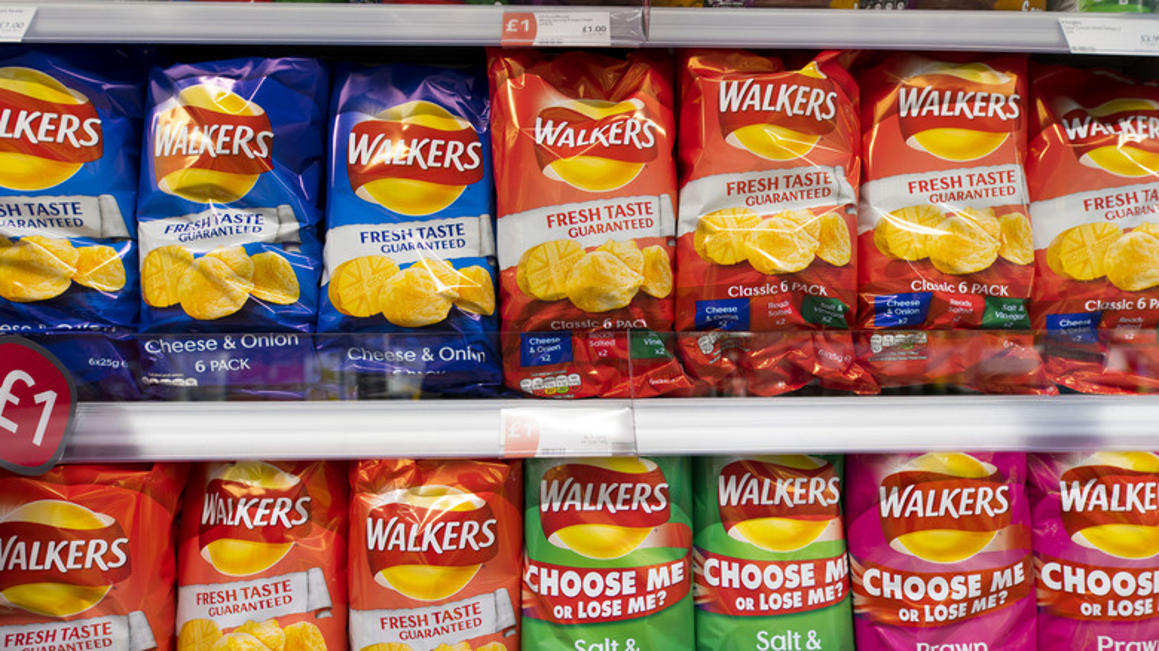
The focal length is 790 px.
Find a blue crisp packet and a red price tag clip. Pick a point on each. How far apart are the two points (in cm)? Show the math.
Blue crisp packet: pixel (410, 228), depth ≈ 77.1 cm
Red price tag clip: pixel (557, 28), depth ≈ 72.6 cm
Difference across the image ≈ 23.0 cm
Depth difference = 77.1 - 72.6 = 4.5 cm
Total distance = √(difference across the image² + depth difference²) = √(23.0² + 4.5²) = 23.4 cm
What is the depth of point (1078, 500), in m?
0.764
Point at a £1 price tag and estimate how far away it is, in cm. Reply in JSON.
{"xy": [566, 431], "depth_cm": 71.1}
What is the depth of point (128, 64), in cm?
81.1
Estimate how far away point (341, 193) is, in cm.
77.8
